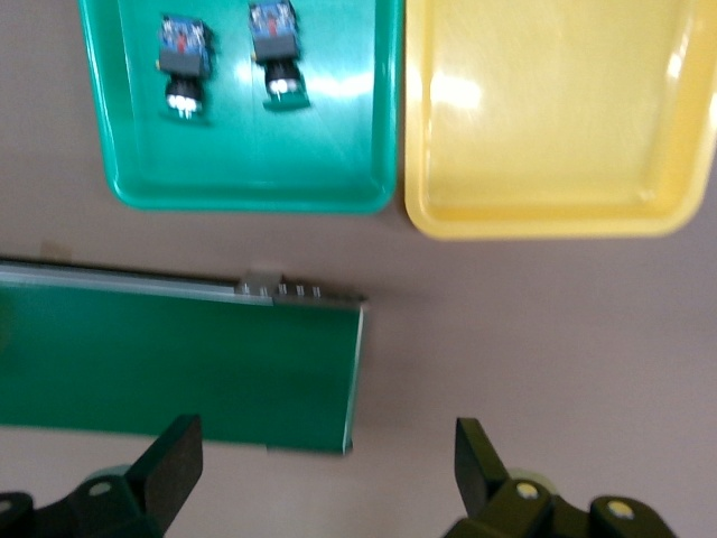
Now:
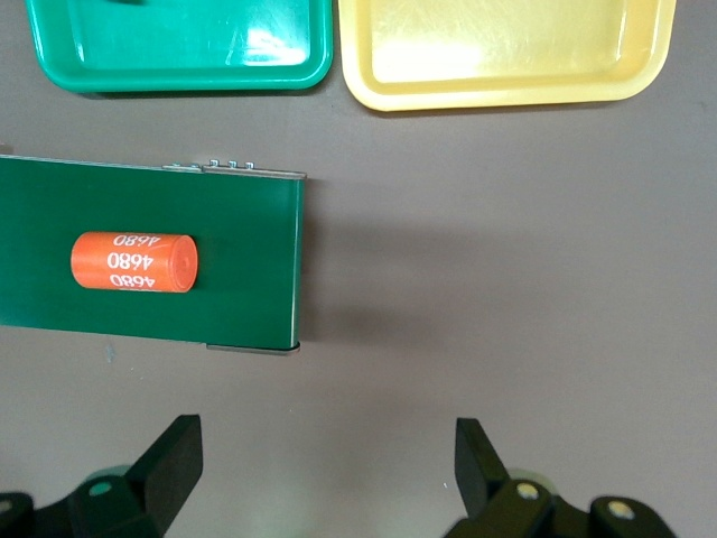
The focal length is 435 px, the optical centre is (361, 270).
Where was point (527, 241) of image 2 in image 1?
[560, 346]
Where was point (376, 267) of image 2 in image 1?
[420, 366]
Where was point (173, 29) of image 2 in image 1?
[238, 151]
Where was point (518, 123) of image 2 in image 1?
[560, 245]
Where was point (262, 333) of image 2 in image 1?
[319, 439]
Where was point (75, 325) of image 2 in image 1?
[141, 430]
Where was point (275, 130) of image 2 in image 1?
[331, 244]
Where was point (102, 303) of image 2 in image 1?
[168, 411]
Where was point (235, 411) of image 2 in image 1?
[278, 488]
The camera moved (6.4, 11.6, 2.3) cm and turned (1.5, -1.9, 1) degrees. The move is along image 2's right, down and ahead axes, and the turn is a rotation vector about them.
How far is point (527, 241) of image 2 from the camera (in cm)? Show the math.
In image 1: (560, 346)
Lens distortion: small
Without the rotation = (560, 346) rotated by (-1.5, 1.9, -1) degrees = (580, 355)
Disparity in y = 355 − 241 = 114 px
Pixels from centre = 355 − 270 = 85 px
Depth = (focal length × move down − pixels from centre × move ahead) ÷ disparity = (435 × 11.6 − 85 × 2.3) ÷ 114 = (5046 − 195.5) ÷ 114 = 4850.5 ÷ 114 = 42.5 cm
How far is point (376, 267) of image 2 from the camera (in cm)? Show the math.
In image 1: (420, 366)
Lens distortion: small
Without the rotation = (420, 366) rotated by (-1.5, 1.9, -1) degrees = (437, 377)
Disparity in y = 377 − 267 = 110 px
Pixels from centre = 377 − 270 = 107 px
Depth = (focal length × move down − pixels from centre × move ahead) ÷ disparity = (435 × 11.6 − 107 × 2.3) ÷ 110 = (5046 − 246.1) ÷ 110 = 4799.9 ÷ 110 = 43.6 cm
